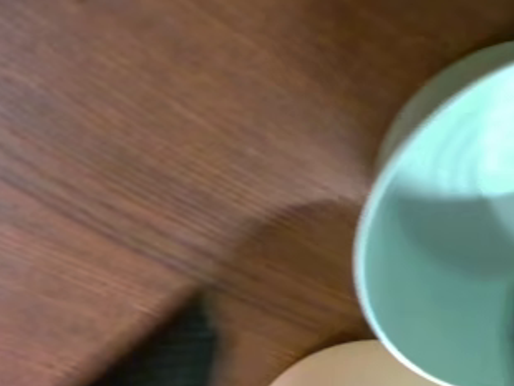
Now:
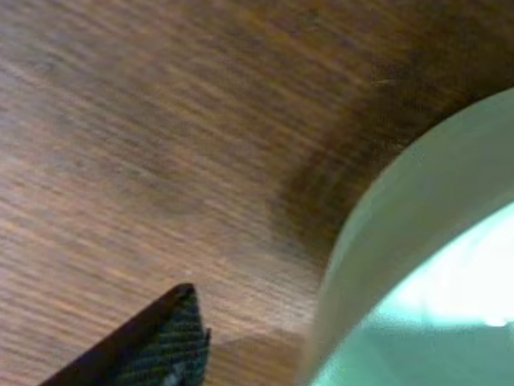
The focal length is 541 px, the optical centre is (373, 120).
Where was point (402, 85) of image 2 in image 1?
[432, 43]
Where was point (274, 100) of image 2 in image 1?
[358, 48]
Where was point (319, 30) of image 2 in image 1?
[387, 9]
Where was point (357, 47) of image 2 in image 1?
[408, 19]
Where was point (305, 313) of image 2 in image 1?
[362, 187]
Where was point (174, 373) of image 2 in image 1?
on the gripper
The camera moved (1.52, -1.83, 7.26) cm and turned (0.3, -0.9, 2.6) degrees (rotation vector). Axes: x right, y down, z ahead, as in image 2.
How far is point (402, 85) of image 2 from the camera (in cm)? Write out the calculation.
In image 1: (432, 43)
Lens distortion: small
With the camera's turn undone = (432, 43) rotated by (-0.3, 0.9, -2.6) degrees = (437, 43)
Parallax in y = 43 - 85 = -42 px
Pixels from centre = 43 - 120 = -77 px
Depth = (focal length * move down - pixels from centre * move ahead) / parallax = (541 * (-1.83) - (-77) * 7.26) / (-42) = (-990.03 - (-559.02)) / (-42) = -431.01 / (-42) = 10.3 cm
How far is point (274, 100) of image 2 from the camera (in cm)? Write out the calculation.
In image 1: (358, 48)
Lens distortion: small
With the camera's turn undone = (358, 48) rotated by (-0.3, 0.9, -2.6) degrees = (363, 51)
Parallax in x = 363 - 274 = 89 px
Pixels from centre = 363 - 373 = -10 px
Depth = (focal length * move right - pixels from centre * move ahead) / parallax = (541 * 1.52 - (-10) * 7.26) / 89 = (822.32 - (-72.6)) / 89 = 894.92 / 89 = 10.1 cm
